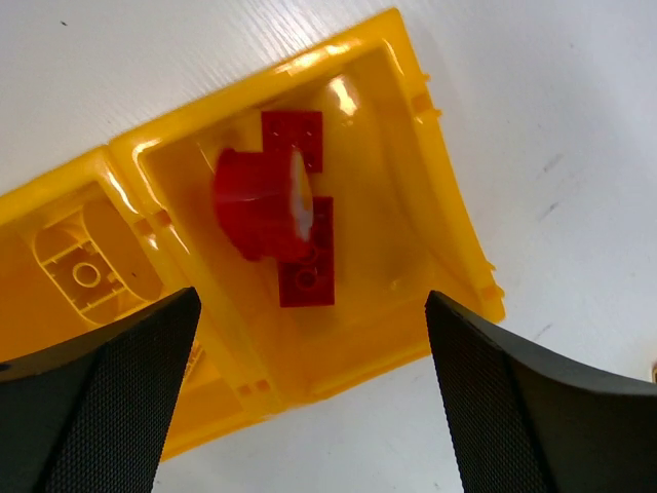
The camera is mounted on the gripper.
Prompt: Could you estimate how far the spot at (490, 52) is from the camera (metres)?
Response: Close to 0.217 m.

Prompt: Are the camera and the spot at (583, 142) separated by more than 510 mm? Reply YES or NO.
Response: NO

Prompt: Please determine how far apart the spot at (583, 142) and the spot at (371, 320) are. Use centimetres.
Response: The distance is about 16.6 cm.

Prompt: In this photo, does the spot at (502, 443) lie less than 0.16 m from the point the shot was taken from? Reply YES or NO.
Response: YES

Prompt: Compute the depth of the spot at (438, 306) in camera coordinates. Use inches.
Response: I'd say 5.3 in.

